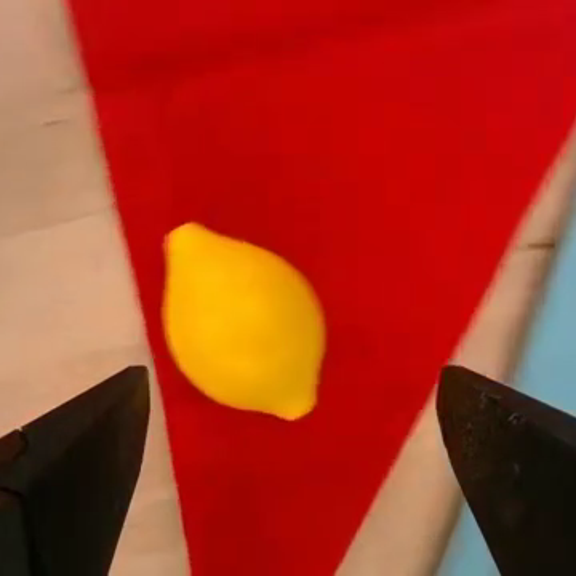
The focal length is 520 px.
To grasp the yellow lemon, the gripper must open about 5 centimeters.
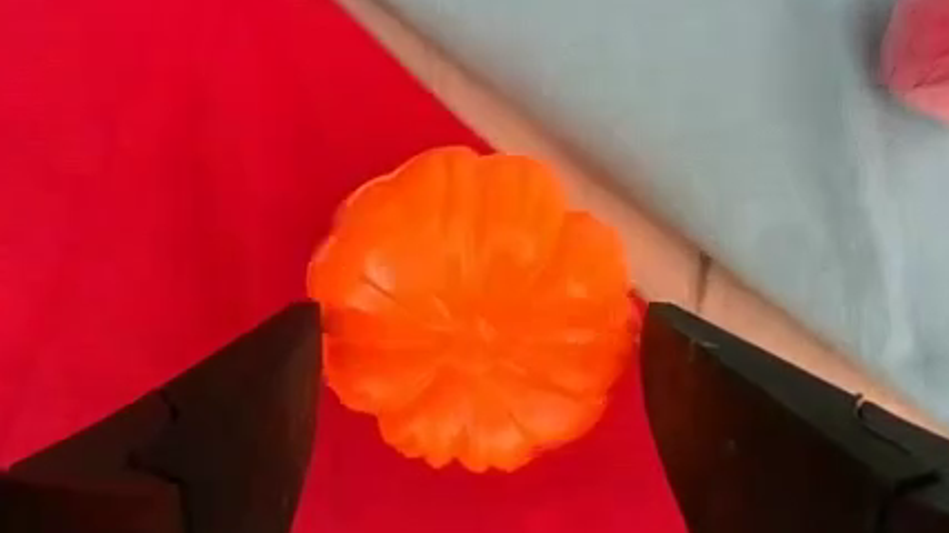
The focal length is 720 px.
To grasp the orange, the gripper must open about 5 centimeters.
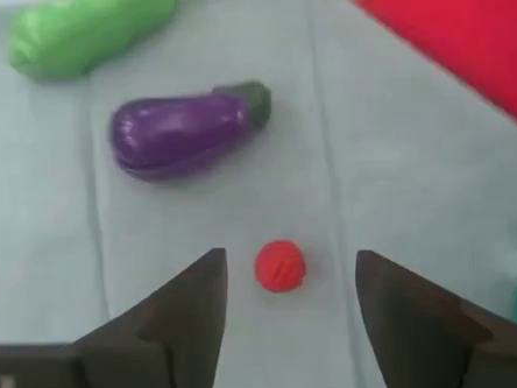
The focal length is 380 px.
To grasp the small red berry, the gripper must open about 2 centimeters.
